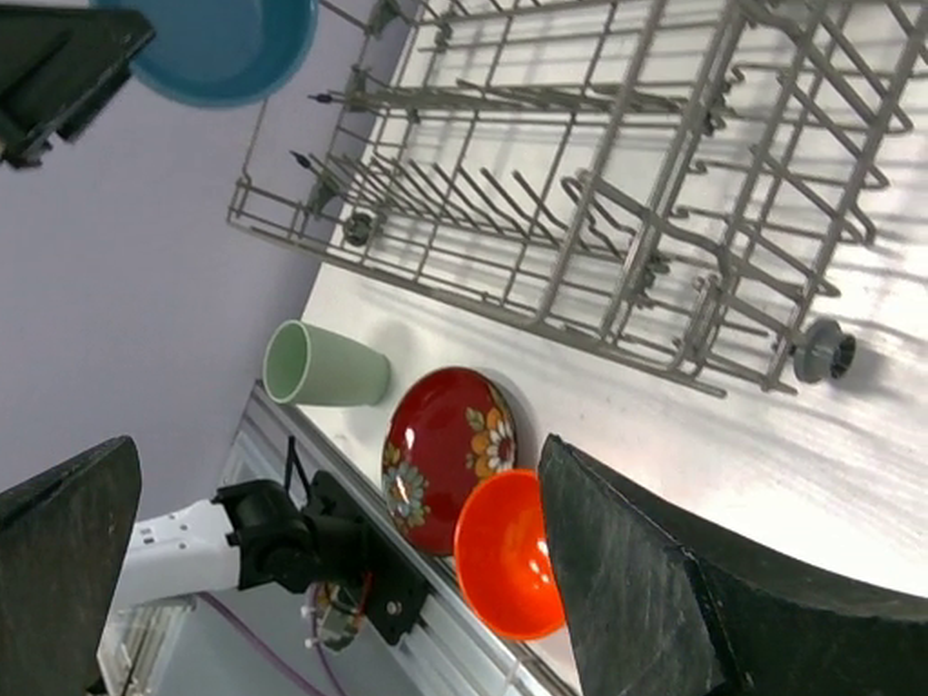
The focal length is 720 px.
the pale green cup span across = 67 millimeters
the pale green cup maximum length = 122 millimeters
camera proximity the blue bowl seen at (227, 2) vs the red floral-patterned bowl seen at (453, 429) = the blue bowl
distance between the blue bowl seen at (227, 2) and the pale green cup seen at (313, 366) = 332 millimeters
